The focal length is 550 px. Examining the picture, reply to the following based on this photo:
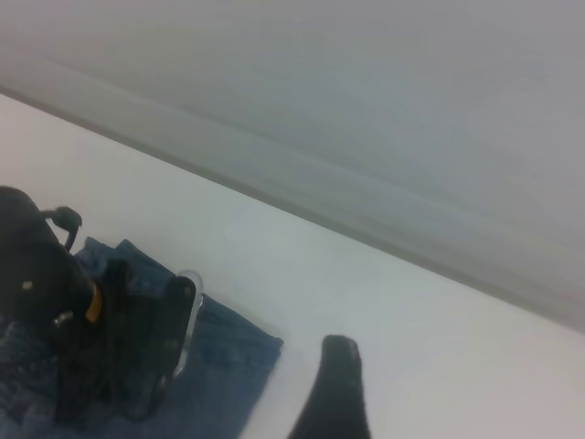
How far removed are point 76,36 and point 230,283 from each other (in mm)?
362

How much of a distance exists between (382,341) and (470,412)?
115mm

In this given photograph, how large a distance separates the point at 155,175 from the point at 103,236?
10.5 cm

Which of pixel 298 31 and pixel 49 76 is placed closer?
pixel 298 31

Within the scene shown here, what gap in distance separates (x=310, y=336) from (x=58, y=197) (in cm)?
35.3

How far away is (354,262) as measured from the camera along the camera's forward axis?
26.65 inches

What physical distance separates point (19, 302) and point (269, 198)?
1.417ft

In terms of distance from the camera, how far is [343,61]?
56.0 centimetres

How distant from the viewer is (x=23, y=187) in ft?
2.284

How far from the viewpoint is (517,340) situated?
2.104ft

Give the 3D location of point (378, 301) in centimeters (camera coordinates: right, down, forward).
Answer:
(10.7, 8.9, 65.3)

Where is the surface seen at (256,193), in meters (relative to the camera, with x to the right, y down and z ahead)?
(-0.045, -0.045, 0.785)

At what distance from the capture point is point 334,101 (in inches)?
24.03

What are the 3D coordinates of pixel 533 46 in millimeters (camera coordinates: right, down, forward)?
(203, -148, 464)

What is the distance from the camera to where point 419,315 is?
0.648 metres

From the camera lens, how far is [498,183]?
2.015 ft

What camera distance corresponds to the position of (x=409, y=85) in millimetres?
550

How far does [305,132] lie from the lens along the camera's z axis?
26.40 inches

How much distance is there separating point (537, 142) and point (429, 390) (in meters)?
0.282
